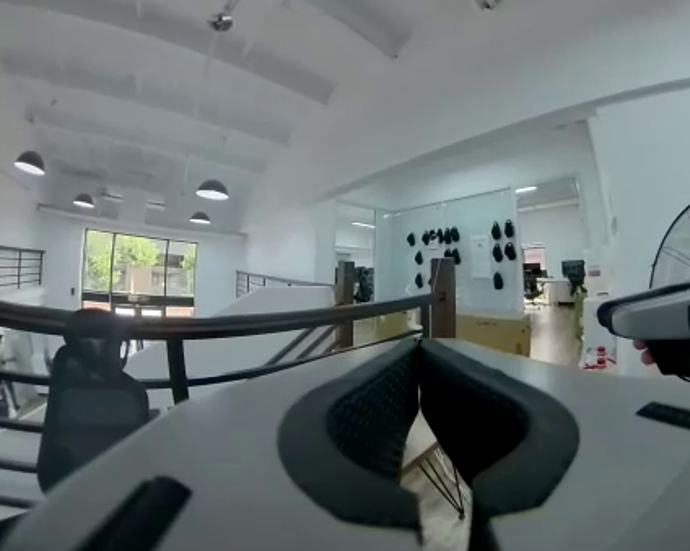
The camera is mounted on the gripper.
greater camera distance (point 269,195, point 580,176)	Point 269,195
straight-line distance point 269,195 to point 223,210	207 cm
nearer to lens (point 532,111 / point 223,210)	Point 532,111
farther from viewpoint point 319,138 vs point 419,119	Point 319,138
